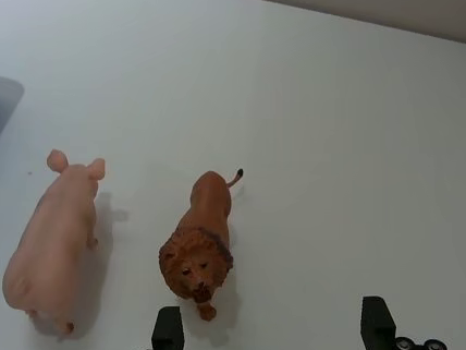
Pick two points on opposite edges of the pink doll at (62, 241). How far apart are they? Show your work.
Real size ≈ 3.1 cm
Edge pixels: (24, 231), (88, 249)
Size in pixels = √((88 − 24)² + (249 − 231)²) = 66 px
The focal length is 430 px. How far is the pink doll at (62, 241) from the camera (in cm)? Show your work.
Distance = focal length × real size ÷ size in pixels = 430 × 3.1 ÷ 66 = 20.2 cm
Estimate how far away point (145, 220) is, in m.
0.268
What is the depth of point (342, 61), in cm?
42.4
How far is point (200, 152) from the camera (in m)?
0.314
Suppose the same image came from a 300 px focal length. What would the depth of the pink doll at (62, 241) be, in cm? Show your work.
Distance = focal length × real size ÷ size in pixels = 300 × 3.1 ÷ 66 = 14.1 cm
